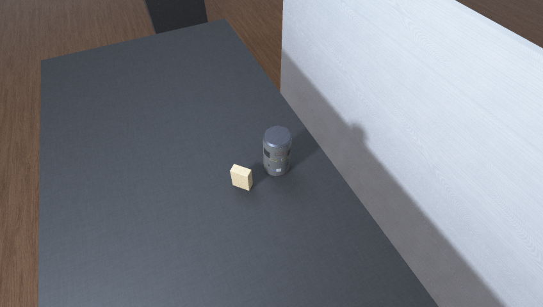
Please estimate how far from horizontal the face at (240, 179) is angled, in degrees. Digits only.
90
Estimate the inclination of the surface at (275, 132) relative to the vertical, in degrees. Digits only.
90
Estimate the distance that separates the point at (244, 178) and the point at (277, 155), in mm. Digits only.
92
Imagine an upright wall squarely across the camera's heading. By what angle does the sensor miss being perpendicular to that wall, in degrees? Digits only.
38
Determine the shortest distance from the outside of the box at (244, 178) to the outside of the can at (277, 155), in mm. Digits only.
46
